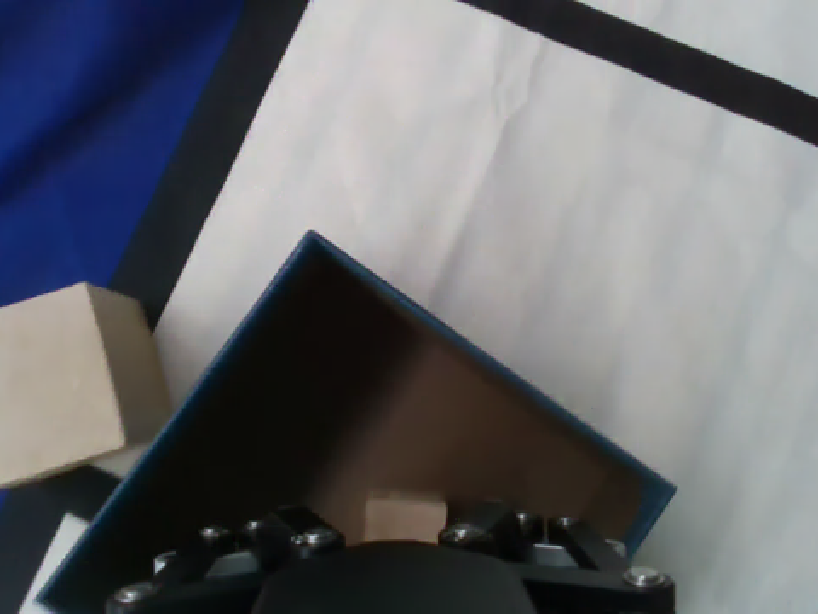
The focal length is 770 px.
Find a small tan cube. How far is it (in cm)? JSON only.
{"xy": [50, 394], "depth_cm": 26.9}
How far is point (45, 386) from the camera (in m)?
0.269
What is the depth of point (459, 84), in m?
0.342
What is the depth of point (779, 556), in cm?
31.6
